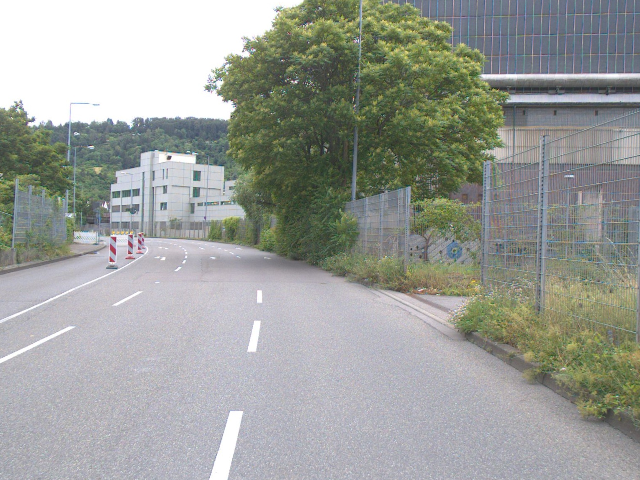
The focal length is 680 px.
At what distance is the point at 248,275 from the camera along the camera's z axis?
24698 mm

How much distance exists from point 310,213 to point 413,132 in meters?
7.78

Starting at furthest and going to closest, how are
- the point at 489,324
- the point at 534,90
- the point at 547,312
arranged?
the point at 534,90 > the point at 489,324 > the point at 547,312

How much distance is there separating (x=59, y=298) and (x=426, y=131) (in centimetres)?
1517

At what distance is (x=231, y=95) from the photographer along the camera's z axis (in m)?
29.6

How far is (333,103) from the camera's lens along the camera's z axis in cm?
2926

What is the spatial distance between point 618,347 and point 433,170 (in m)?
25.5

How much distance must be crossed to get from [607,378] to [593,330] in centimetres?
129

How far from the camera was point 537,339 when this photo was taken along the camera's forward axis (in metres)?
8.05

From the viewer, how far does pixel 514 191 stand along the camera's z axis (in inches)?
398

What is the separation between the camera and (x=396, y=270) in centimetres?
1828

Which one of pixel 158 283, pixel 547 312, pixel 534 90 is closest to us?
pixel 547 312

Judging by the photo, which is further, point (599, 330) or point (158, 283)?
point (158, 283)

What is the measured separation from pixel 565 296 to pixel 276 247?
128 ft

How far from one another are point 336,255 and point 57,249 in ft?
51.9

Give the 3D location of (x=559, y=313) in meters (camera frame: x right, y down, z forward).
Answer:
(2.93, 0.85, 8.27)

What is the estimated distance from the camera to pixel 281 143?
28356 millimetres

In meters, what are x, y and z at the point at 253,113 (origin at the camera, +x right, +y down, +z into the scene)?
(-3.10, -5.68, 31.74)

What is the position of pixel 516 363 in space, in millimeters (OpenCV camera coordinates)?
(2352, 1399, 8075)

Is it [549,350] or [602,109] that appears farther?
[602,109]

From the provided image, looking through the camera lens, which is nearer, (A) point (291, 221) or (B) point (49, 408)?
(B) point (49, 408)

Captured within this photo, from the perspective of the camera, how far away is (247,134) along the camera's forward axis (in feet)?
102

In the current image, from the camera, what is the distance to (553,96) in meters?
70.6
